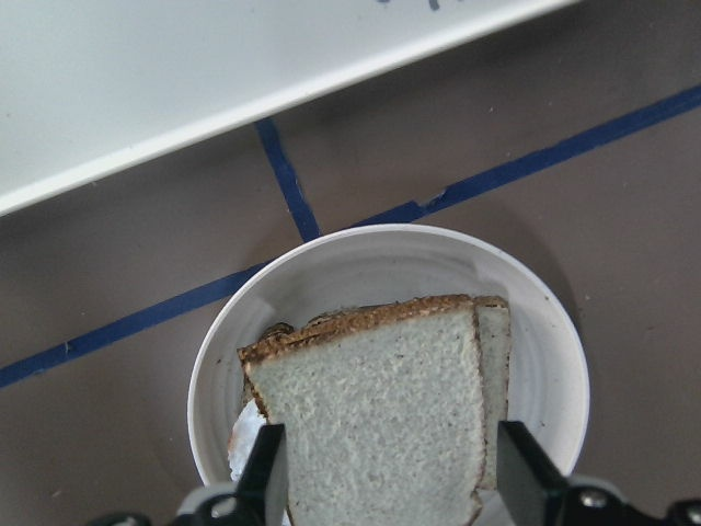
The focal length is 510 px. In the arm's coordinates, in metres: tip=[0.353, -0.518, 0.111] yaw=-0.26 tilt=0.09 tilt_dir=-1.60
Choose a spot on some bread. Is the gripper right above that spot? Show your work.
Bread: at (376, 393)
Where the gripper would land: (376, 366)
Offset right in the image ≈ -0.001 m
Offset up in the image ≈ -0.014 m
Image right, in the arm's axes = (cos(yaw), sin(yaw)) = (cos(-0.26), sin(-0.26)) = (0.966, -0.257)
Image up, in the arm's axes = (-sin(yaw), cos(yaw)) = (0.257, 0.966)
Move = offset right * image right + offset up * image up = -0.001 * (0.966, -0.257) + (-0.014) * (0.257, 0.966) = (-0.005, -0.013) m
New position = tip + move = (0.353, -0.518) + (-0.005, -0.013) = (0.348, -0.531) m
Distance to move = sqrt((-0.005)^2 + (-0.013)^2) = 0.014 m
Lined up (within 0.02 m)? 0.014 < 0.02, so yes
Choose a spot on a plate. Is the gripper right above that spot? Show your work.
Plate: at (366, 265)
Where the gripper would land: (376, 366)
Offset right in the image ≈ -0.003 m
Offset up in the image ≈ 0.041 m
Image right, in the arm's axes = (cos(yaw), sin(yaw)) = (cos(-0.26), sin(-0.26)) = (0.966, -0.257)
Image up, in the arm's axes = (-sin(yaw), cos(yaw)) = (0.257, 0.966)
Move = offset right * image right + offset up * image up = -0.003 * (0.966, -0.257) + 0.041 * (0.257, 0.966) = (0.008, 0.040) m
New position = tip + move = (0.353, -0.518) + (0.008, 0.040) = (0.361, -0.478) m
Distance to move = sqrt(0.008^2 + 0.040^2) = 0.041 m
Lined up (within 0.02 m)? 0.041 >= 0.02, so no
